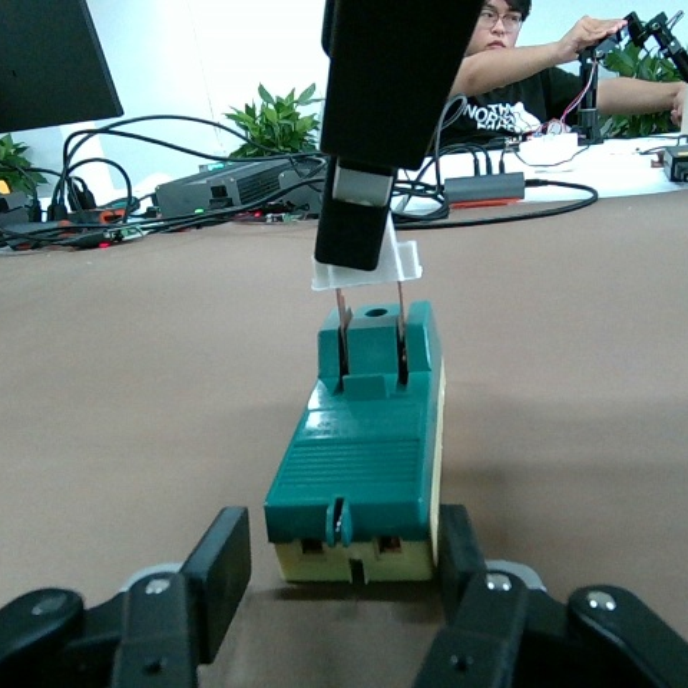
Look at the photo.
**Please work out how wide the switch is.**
Just about 4.7 cm.

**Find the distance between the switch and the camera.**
Estimated at 15.9 cm.

